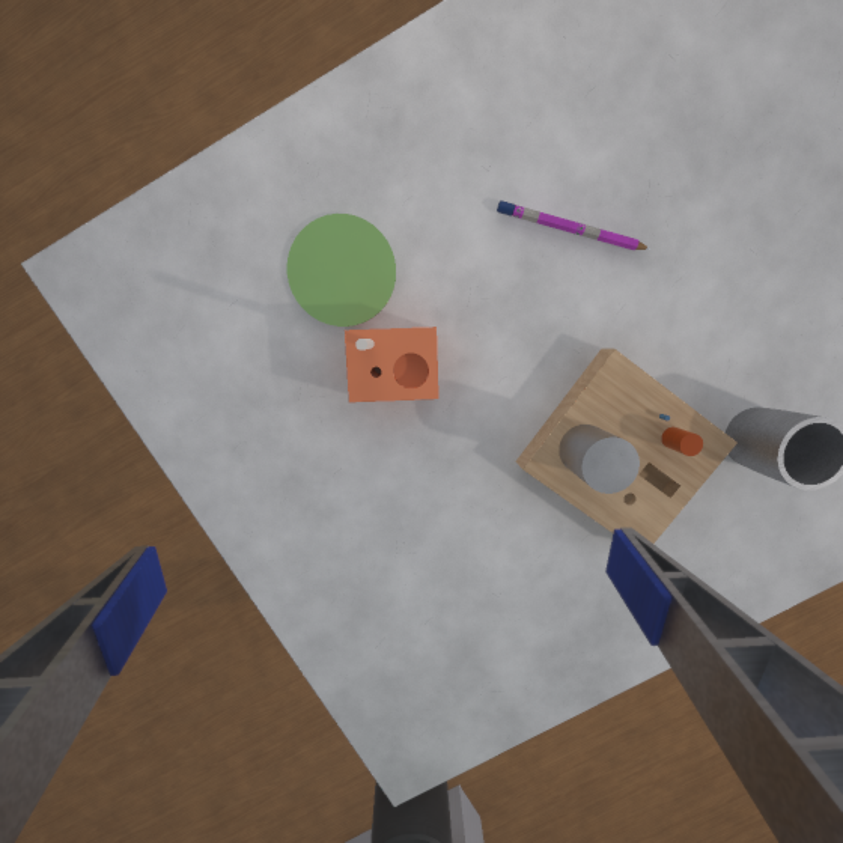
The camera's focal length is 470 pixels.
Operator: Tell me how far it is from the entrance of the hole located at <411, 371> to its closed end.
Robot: approx. 1.2 centimetres
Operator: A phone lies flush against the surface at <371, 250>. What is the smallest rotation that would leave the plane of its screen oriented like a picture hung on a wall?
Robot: approx. 90 deg
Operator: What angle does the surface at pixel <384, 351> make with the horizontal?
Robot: approx. 0 deg
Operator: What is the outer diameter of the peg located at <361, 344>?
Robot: approx. 0.8 centimetres
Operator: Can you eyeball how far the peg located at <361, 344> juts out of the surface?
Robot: approx. 6.1 centimetres
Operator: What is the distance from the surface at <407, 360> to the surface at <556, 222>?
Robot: approx. 17.2 centimetres
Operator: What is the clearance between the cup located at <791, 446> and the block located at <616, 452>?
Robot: approx. 0.5 centimetres
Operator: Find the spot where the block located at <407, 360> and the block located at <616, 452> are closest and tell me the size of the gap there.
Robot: approx. 9.8 centimetres
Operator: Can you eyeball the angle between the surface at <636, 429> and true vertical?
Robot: approx. 90 deg
